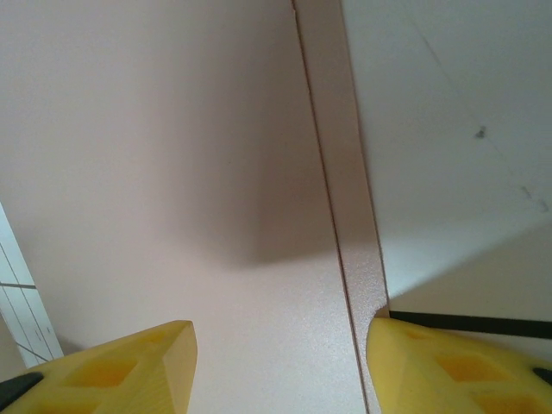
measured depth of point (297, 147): 85 millimetres.
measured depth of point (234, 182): 104 millimetres.
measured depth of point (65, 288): 231 millimetres.
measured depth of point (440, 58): 61 millimetres.
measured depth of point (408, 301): 80 millimetres.
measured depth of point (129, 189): 144 millimetres.
